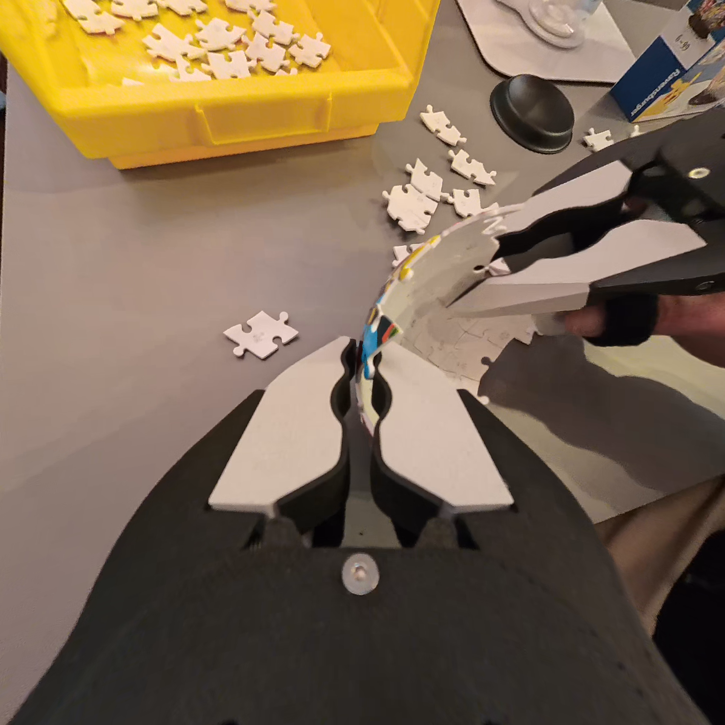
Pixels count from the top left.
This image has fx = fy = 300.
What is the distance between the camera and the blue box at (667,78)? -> Looks like 0.301 m.
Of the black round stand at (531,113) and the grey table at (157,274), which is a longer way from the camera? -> The black round stand, it's more distant.
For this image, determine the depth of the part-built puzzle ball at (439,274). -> Maybe 0.151 m.
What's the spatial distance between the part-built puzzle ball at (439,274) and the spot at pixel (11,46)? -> 0.199 m
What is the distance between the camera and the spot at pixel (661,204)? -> Close to 0.147 m.
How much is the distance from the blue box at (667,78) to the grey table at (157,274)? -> That's roughly 0.496 m.
